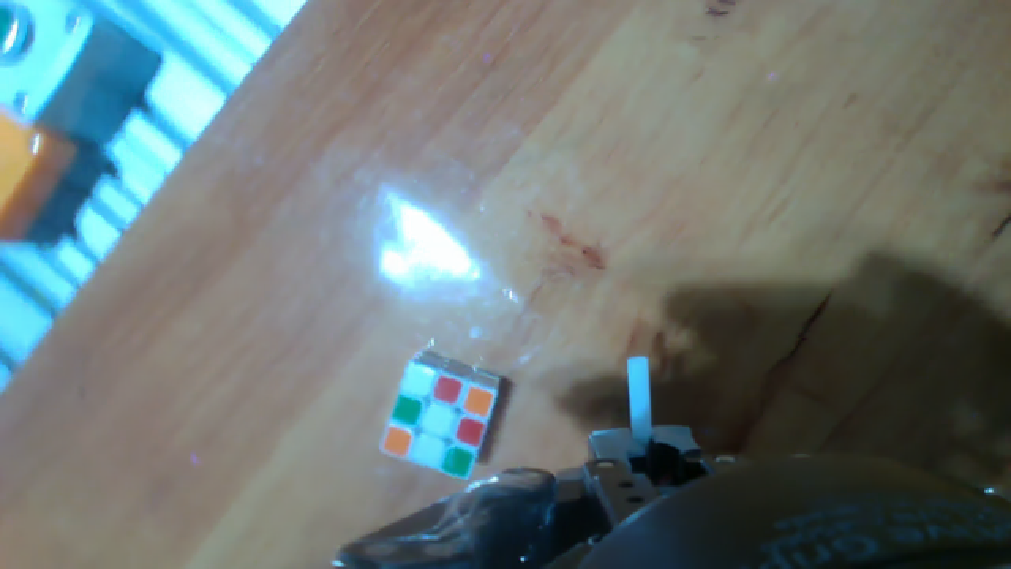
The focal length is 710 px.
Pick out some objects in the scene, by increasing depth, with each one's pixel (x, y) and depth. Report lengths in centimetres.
- small Rubik's cube: [441, 414]; 41.3 cm
- orange and gray device: [35, 162]; 41.5 cm

